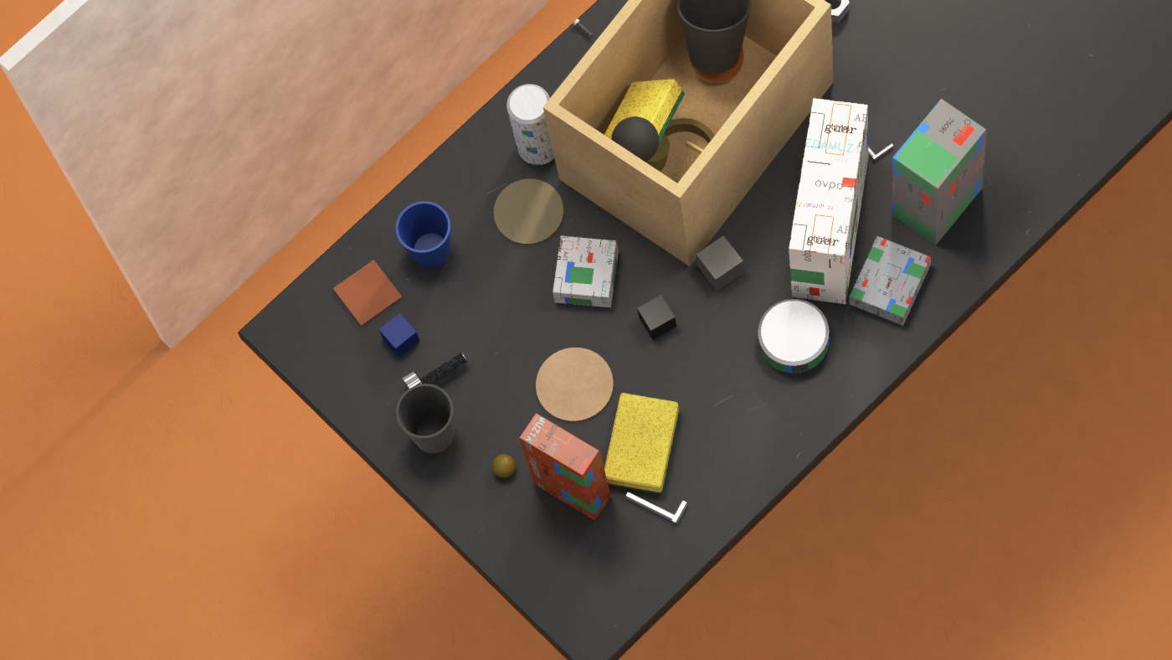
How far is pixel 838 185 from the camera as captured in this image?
3.949 meters

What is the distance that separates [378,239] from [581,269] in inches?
10.36

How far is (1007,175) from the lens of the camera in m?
4.109

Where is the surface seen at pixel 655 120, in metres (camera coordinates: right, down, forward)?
(0.084, -0.251, 4.035)

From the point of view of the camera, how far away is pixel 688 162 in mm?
4147

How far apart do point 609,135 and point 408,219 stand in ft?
0.874

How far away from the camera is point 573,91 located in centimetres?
396.7

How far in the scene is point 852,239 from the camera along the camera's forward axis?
13.228 ft

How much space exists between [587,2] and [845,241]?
110.7 cm

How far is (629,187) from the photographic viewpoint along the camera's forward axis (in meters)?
3.990

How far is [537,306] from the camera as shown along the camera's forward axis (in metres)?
4.101

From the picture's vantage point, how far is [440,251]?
13.384 feet

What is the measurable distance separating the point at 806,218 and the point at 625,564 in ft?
1.510

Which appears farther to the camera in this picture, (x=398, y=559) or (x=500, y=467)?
(x=398, y=559)

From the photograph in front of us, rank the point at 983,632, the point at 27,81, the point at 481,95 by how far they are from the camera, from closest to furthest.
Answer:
the point at 27,81 → the point at 983,632 → the point at 481,95

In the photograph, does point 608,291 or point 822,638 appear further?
point 822,638

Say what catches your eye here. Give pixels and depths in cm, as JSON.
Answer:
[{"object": "cup", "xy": [714, 32], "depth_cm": 401.8}, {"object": "box", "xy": [938, 172], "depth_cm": 392.5}]

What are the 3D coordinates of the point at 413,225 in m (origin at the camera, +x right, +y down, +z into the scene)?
(-0.211, -0.127, 4.111)
